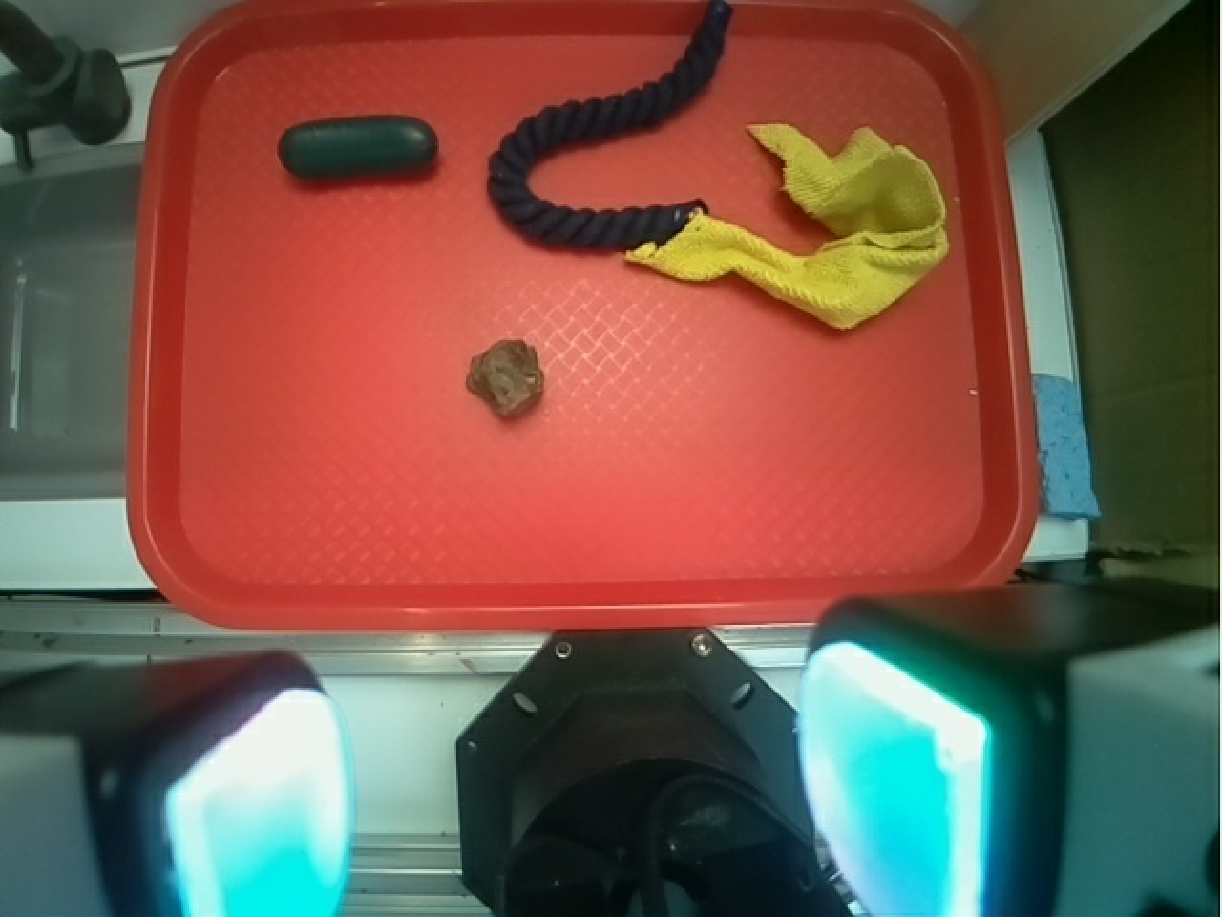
The span of the plastic pickle along its longest direction is 7.3 cm.
The span of the plastic pickle from edge to edge is 2.5 cm.
The small brown rough cube has a depth from the camera of 26.0 cm.
